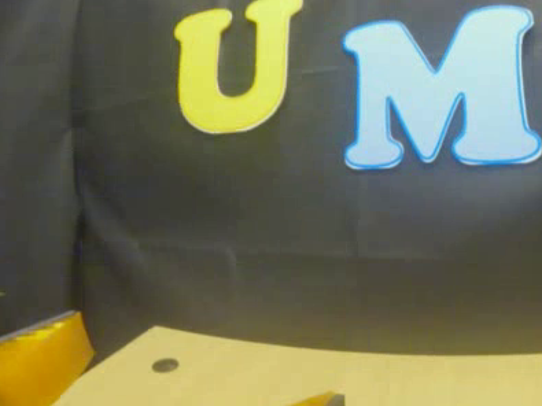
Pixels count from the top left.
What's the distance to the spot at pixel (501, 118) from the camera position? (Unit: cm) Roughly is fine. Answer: 63 cm
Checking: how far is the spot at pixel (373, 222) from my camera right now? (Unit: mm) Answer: 754 mm
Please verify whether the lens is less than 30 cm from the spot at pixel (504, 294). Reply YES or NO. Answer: NO
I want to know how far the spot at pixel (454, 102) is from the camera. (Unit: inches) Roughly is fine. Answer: 26 in
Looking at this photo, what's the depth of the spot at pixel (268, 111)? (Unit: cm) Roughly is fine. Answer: 84 cm
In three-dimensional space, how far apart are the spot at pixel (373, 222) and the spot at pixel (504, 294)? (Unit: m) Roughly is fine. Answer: 0.27 m
